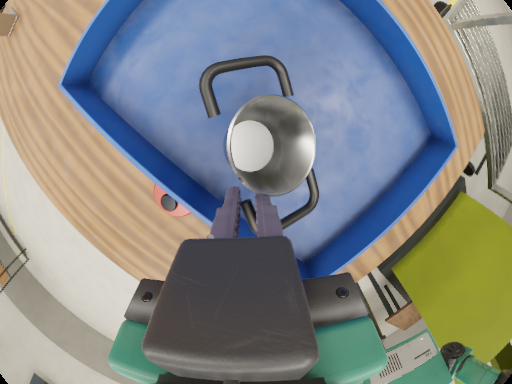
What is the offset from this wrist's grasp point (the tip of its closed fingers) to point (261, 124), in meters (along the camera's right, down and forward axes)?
(0.013, -0.071, 0.016)

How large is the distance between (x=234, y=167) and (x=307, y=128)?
0.246 feet

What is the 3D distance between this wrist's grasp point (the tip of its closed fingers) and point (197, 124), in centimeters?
12.9

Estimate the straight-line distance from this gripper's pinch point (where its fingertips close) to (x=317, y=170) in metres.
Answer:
0.134

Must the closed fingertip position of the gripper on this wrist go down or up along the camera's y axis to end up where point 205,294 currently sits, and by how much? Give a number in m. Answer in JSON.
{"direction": "down", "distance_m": 0.018}

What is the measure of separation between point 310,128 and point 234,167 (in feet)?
0.248

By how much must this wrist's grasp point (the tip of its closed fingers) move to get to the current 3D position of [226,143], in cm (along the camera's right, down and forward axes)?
(-1.4, -3.6, -3.9)

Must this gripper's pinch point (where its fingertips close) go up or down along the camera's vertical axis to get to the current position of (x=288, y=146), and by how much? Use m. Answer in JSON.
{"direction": "up", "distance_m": 0.047}

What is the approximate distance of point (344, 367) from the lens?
0.029 meters

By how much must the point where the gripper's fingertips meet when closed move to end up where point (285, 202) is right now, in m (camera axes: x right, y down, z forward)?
(0.051, 0.013, 0.109)

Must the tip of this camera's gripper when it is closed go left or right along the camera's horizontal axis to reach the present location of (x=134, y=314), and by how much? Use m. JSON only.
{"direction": "left", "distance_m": 0.033}

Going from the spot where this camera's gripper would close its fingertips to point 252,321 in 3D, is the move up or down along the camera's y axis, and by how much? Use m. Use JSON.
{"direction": "down", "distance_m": 0.020}

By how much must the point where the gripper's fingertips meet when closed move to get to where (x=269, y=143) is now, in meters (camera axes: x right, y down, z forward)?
(0.021, -0.053, 0.024)

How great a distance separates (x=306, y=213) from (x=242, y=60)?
146mm

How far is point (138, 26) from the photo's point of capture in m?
0.160

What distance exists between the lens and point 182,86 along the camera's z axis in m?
0.207

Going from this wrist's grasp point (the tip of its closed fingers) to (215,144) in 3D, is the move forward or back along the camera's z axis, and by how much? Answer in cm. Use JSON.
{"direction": "forward", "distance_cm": 7.2}

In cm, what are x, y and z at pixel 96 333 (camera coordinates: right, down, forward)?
(-406.5, 360.6, 258.3)

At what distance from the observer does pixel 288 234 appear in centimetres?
30.2

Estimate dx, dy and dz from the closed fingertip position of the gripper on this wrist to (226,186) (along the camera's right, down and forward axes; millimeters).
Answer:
(-35, -10, 97)
